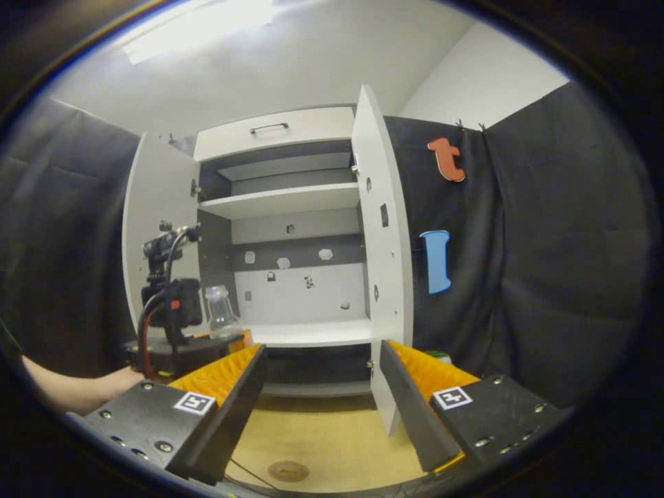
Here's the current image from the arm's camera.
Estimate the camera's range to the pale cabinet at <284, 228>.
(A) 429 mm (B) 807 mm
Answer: (B) 807 mm
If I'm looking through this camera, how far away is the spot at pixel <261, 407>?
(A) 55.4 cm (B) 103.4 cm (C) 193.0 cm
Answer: (A) 55.4 cm
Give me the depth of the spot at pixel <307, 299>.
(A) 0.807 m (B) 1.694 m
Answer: (A) 0.807 m
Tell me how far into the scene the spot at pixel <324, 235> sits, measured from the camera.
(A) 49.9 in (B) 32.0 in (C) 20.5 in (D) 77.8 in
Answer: (B) 32.0 in
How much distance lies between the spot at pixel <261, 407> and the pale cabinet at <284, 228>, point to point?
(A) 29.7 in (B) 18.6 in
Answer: (A) 29.7 in
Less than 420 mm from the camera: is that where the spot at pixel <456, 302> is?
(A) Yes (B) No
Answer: (B) No
